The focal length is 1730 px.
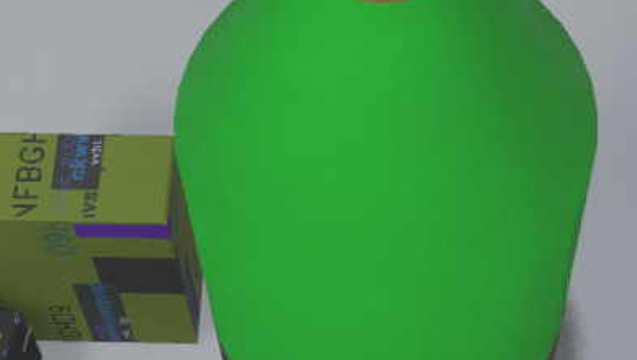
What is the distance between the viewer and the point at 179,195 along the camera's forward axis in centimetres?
53.7

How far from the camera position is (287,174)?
32.8cm

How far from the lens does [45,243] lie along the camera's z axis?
20.71 inches

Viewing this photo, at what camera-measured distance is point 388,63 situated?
308 millimetres

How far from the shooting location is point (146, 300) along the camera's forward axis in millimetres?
560

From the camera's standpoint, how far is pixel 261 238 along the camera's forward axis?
0.34 m

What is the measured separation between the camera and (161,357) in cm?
58.8
